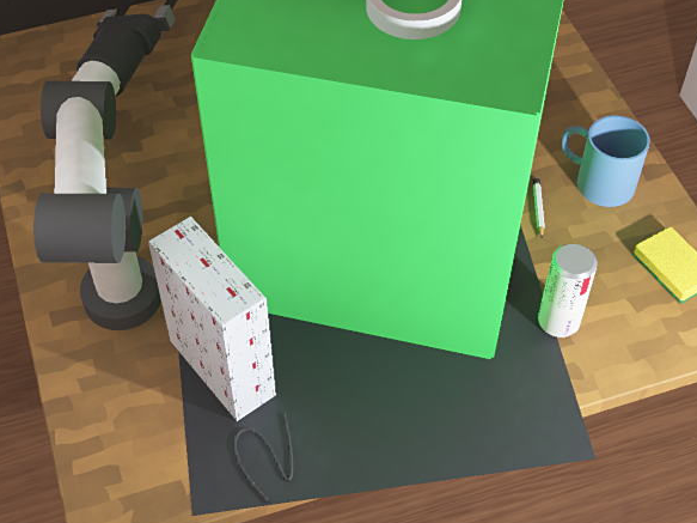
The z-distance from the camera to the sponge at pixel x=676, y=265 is 151 centimetres.
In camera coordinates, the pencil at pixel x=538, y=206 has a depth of 159 centimetres.
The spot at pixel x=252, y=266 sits 142 centimetres from the camera.
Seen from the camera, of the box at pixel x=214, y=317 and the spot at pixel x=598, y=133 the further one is the spot at pixel x=598, y=133.
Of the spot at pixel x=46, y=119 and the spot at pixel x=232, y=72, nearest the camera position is the spot at pixel x=232, y=72.
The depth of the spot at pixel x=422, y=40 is 116 centimetres.
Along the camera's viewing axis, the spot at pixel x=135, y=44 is 161 centimetres out.
